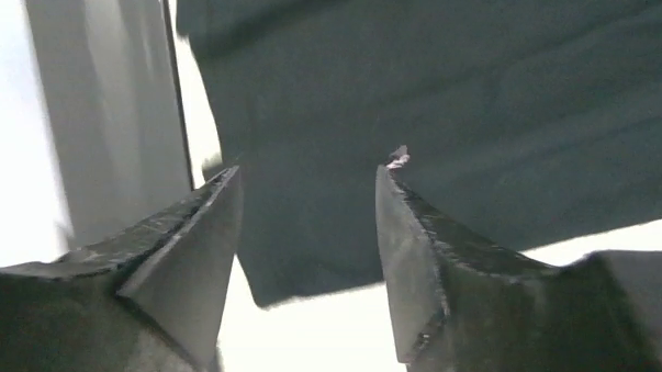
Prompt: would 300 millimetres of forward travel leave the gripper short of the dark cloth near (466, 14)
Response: no

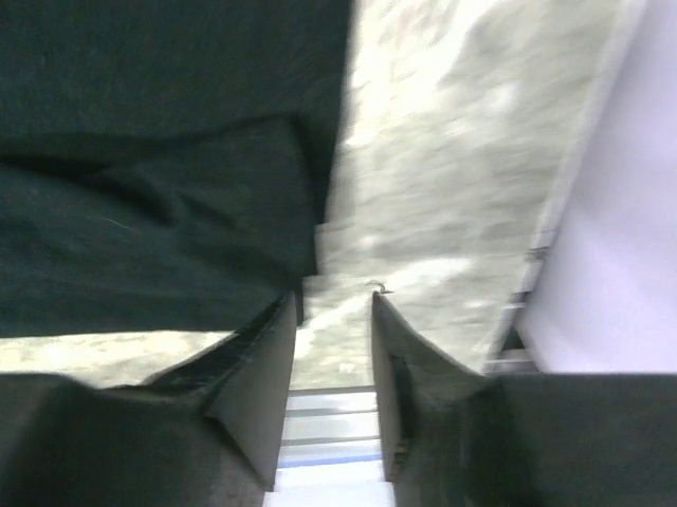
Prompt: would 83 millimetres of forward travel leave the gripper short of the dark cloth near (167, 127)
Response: no

